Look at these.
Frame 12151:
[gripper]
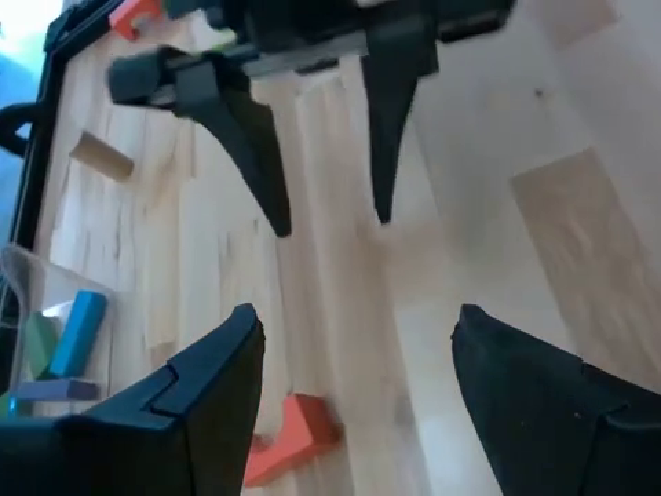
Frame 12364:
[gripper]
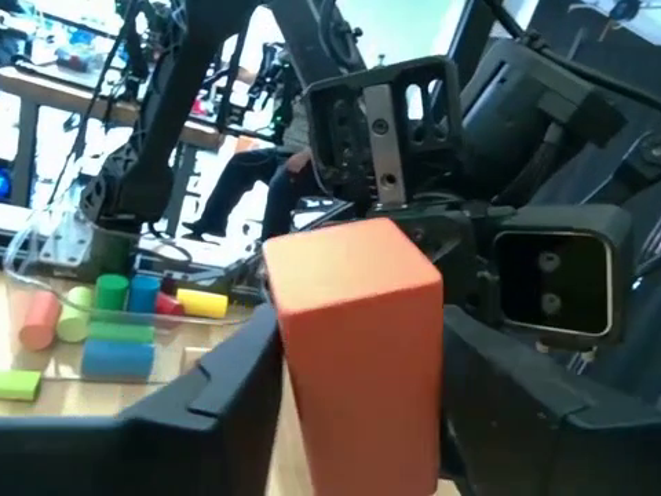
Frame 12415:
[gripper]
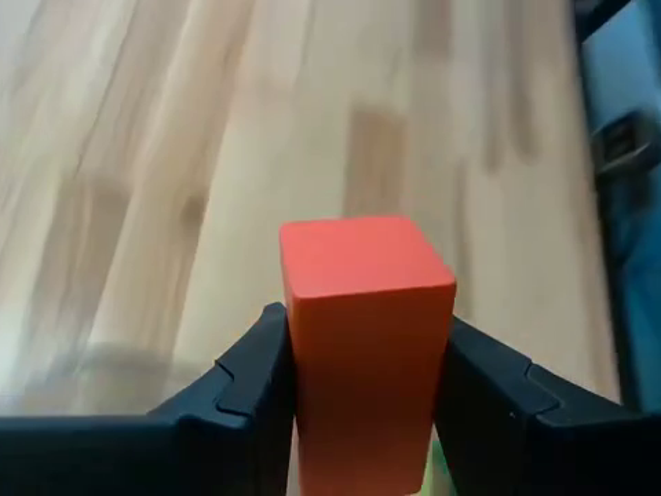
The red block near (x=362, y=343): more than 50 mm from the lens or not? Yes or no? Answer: yes
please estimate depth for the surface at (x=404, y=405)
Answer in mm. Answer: 92 mm
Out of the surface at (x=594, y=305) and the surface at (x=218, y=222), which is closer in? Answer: the surface at (x=218, y=222)
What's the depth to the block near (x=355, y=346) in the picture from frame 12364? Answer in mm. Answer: 84 mm
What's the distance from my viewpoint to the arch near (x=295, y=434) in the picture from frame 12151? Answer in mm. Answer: 243 mm
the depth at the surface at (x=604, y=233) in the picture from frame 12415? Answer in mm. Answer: 394 mm
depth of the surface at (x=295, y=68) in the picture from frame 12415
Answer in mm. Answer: 340 mm
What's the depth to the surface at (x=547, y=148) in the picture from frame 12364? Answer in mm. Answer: 228 mm
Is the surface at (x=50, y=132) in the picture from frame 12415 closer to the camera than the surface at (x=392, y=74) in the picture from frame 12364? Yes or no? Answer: no
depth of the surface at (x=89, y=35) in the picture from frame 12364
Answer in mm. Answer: 3310 mm
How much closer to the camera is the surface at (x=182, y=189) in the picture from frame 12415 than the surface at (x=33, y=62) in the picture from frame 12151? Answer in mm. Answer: 2755 mm
